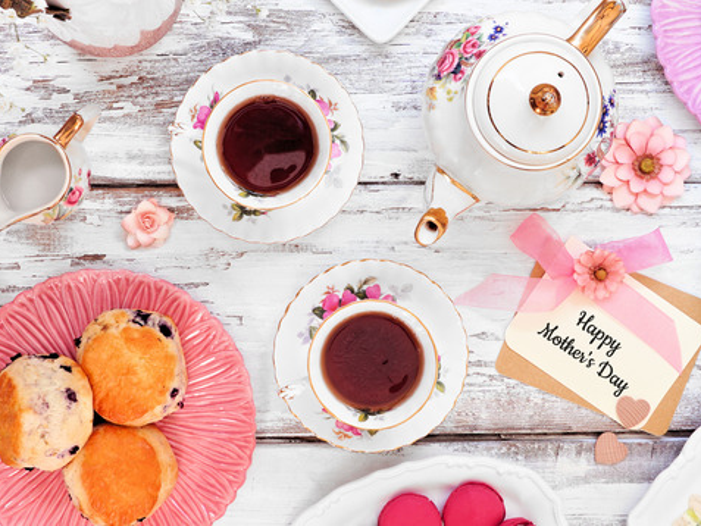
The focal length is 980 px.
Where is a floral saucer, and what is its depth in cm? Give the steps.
Location: (349, 293)
Opposite edges: (277, 376), (462, 319)
Size in the image = √((462 - 277)² + (376 - 319)²) = 194 px
Actual size ≈ 15.4 cm
Depth = focal length · actual size / size in the image = 980 · 15.4 / 194 = 77.8 cm
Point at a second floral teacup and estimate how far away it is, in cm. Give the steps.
Location: (372, 365)
Opposite edges: (307, 357), (437, 370)
Size in the image = √((437 - 307)² + (370 - 357)²) = 131 px
Actual size ≈ 10.2 cm
Depth = focal length · actual size / size in the image = 980 · 10.2 / 131 = 76.3 cm
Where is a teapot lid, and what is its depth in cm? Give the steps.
Location: (534, 102)
Opposite edges: (473, 69), (594, 134)
Size in the image = √((594 - 473)² + (134 - 69)²) = 137 px
Actual size ≈ 8.6 cm
Depth = focal length · actual size / size in the image = 980 · 8.6 / 137 = 61.5 cm
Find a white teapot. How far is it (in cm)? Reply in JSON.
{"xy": [516, 110], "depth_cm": 61.3}
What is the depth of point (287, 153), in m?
0.751
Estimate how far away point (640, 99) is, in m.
0.800
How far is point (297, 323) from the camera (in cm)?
77.7
